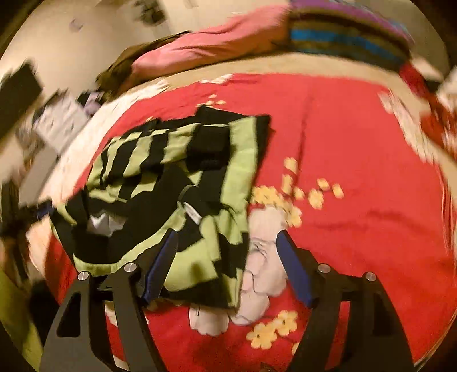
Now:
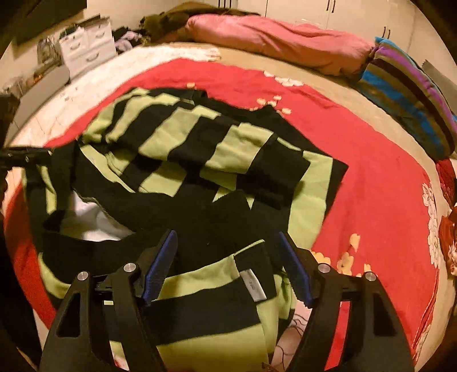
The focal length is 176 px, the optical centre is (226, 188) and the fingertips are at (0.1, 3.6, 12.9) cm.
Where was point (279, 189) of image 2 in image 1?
[215, 155]
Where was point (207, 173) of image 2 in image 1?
[167, 168]
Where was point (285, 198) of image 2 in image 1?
[221, 160]
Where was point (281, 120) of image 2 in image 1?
[213, 110]
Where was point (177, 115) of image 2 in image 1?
[139, 142]
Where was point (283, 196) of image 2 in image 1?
[219, 159]
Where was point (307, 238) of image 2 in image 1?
[244, 177]
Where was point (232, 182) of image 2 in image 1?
[184, 166]
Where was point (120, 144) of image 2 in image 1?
[112, 177]
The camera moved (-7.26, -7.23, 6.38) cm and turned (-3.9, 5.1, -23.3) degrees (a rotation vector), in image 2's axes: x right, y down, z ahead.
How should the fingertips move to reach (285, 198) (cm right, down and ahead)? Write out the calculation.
Same point in image 1: (221, 160)
Lens distortion: small
Corrected for the turn = (221, 160) rotated by (3.9, -5.1, 23.3) degrees = (220, 145)
Parallax in x = 220 - 285 = -65 px
Pixels from centre = 220 - 226 = -6 px
Depth = (focal length * move right - pixels from centre * move ahead) / parallax = (176 * (-7.26) - (-6) * 6.38) / (-65) = (-1277.76 - (-38.28)) / (-65) = -1239.48 / (-65) = 19.1 cm
Right of the camera ~ 6.7 cm
Down from the camera ~ 1.2 cm
From the fingertips = (right, down, depth) - fingertips = (6.7, 1.2, 19.1) - (0.1, 3.6, 12.9) = (6.6, -2.4, 6.2) cm
Between the fingers? no
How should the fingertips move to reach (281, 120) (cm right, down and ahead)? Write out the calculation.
Same point in image 1: (213, 110)
Lens distortion: too large to triangulate
Depth by eye ~ 24.8 cm
Right of the camera ~ 8.5 cm
Down from the camera ~ -10.6 cm
From the fingertips = (right, down, depth) - fingertips = (8.5, -10.6, 24.8) - (0.1, 3.6, 12.9) = (8.4, -14.2, 11.9) cm
Between the fingers? no
